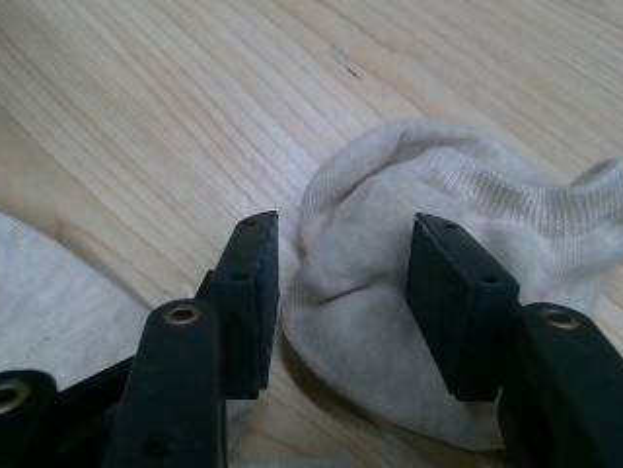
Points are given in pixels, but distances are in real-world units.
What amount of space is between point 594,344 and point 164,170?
0.116m

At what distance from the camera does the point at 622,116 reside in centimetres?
15.4

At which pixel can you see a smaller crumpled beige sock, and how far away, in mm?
(483, 215), 101 mm

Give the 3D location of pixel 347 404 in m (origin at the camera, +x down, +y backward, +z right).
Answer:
(0.042, -0.105, 0.009)

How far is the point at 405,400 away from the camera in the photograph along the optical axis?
85mm

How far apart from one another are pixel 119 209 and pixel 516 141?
0.131 meters

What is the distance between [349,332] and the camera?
3.50 inches

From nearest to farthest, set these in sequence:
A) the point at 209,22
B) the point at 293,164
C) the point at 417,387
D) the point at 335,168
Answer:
the point at 417,387 → the point at 335,168 → the point at 293,164 → the point at 209,22

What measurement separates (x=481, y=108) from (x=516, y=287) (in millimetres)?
102

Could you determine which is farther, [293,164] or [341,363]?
[293,164]

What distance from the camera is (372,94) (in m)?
0.149

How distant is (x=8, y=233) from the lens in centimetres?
10.8

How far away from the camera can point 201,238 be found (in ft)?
0.396

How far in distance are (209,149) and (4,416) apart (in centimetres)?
9.7

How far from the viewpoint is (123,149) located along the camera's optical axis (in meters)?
0.132

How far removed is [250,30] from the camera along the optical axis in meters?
0.158

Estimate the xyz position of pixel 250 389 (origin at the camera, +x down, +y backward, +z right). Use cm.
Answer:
(2.6, -7.1, -1.0)

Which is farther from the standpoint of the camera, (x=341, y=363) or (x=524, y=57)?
(x=524, y=57)
